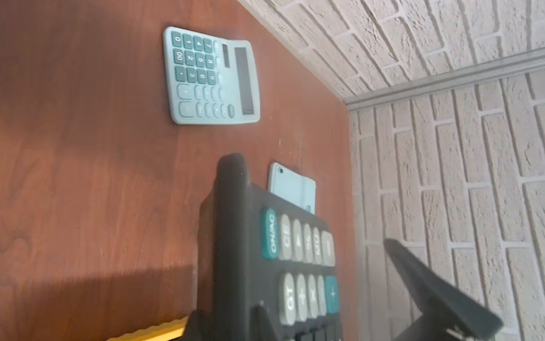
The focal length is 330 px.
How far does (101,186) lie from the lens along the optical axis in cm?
31.3

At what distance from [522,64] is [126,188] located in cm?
84.6

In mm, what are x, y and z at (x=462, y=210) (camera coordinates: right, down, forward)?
(408, 75, 796)

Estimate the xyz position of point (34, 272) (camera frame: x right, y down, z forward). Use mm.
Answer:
(-200, 80, 260)

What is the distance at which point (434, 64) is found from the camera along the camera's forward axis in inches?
32.07

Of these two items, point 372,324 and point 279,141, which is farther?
point 372,324

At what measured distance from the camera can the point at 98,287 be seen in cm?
30.6

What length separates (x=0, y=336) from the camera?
239 mm

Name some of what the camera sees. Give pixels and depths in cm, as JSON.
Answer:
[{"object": "blue calculator", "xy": [211, 77], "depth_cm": 43.5}]

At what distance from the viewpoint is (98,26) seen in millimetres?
320

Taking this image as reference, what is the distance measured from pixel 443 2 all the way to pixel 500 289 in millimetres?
532

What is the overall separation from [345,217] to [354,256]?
3.76 inches

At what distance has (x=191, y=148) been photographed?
423mm

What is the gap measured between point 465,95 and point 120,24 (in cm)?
79.2

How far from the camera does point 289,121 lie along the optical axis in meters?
0.651

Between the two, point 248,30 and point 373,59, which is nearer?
point 248,30

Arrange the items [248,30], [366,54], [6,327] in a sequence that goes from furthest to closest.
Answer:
[366,54] > [248,30] > [6,327]

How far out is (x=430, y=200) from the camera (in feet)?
2.725
